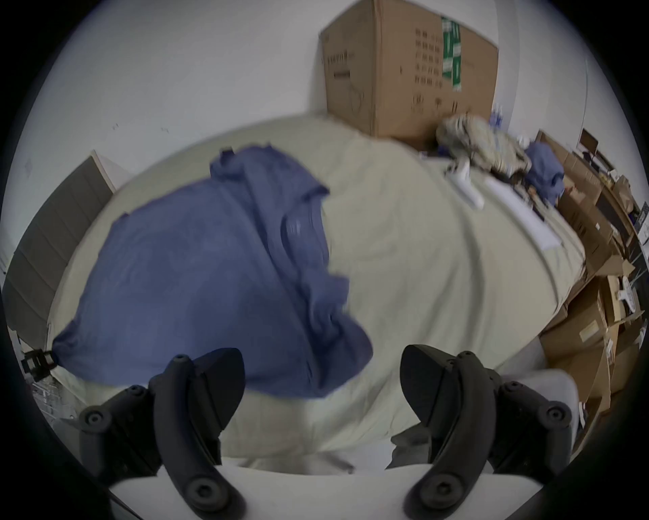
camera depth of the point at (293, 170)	34 cm
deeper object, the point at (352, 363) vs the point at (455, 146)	The point at (455, 146)
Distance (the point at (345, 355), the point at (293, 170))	33 cm
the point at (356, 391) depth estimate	13 cm
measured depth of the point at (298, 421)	12 cm
